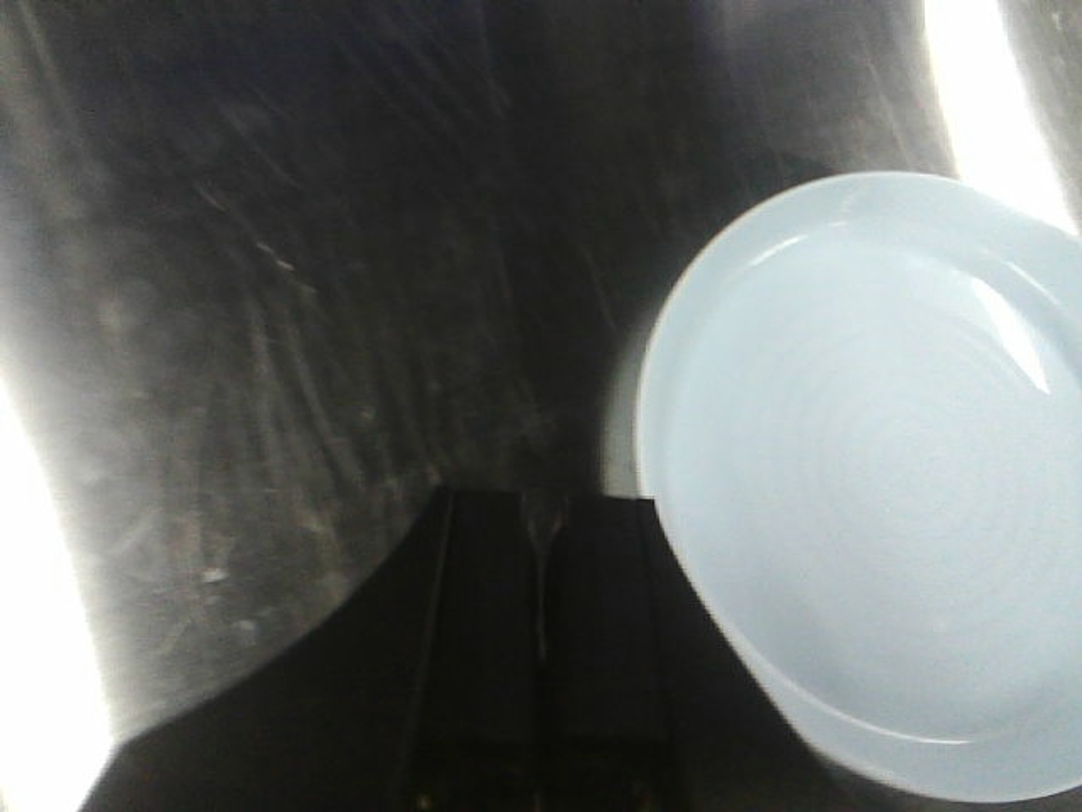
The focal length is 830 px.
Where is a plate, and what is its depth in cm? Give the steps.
Pixel: (857, 410)
Opposite edges: (858, 175), (858, 772)
Span in the image = 772 − 175 = 597 px
True span ≈ 18.5 cm
Depth = focal length × true span ÷ span in the image = 830 × 18.5 ÷ 597 = 25.7 cm
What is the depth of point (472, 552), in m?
0.096
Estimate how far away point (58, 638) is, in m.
0.213
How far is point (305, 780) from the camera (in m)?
0.060
